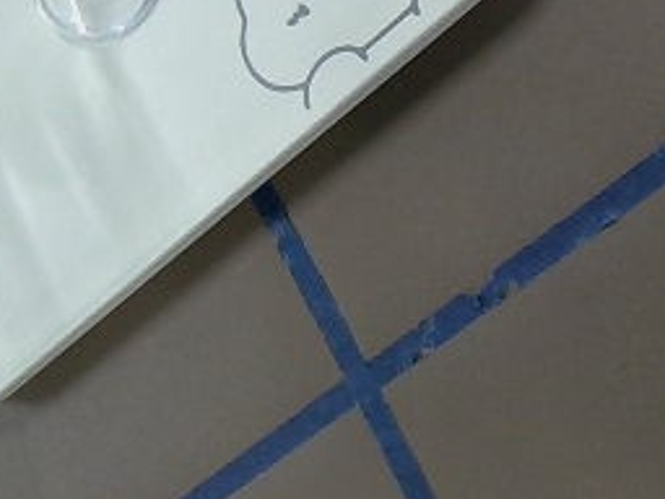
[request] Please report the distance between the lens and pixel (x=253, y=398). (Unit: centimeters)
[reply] about 41.6 centimeters
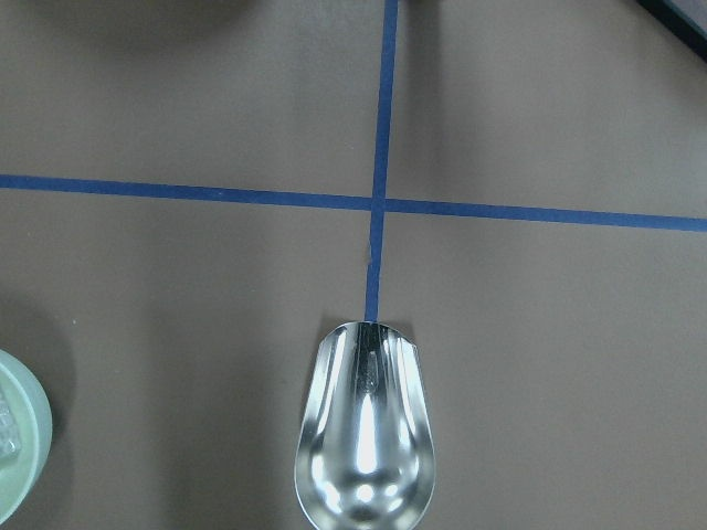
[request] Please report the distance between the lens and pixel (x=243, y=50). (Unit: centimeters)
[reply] about 38.2 centimeters
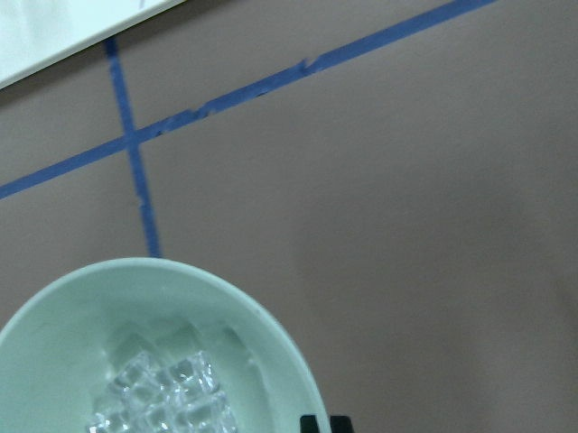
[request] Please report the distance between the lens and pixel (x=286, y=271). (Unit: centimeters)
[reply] about 25.8 centimeters
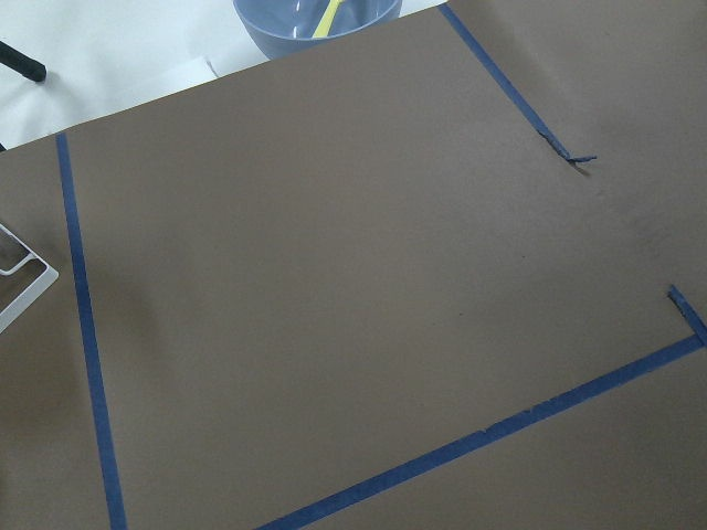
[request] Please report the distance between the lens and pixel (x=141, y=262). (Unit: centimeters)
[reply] about 41.1 centimeters
